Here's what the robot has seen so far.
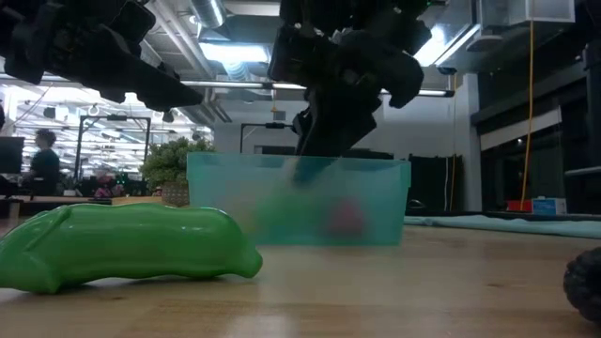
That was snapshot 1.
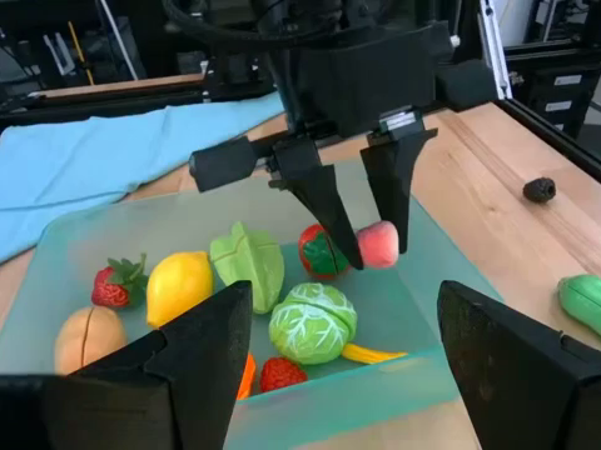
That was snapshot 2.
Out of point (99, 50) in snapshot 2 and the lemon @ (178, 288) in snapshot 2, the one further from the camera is point (99, 50) in snapshot 2.
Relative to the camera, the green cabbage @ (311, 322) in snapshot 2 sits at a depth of 23.1 cm.
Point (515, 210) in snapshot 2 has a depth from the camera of 36.4 cm.
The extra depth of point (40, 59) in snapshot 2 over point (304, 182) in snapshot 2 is 179.5 cm.
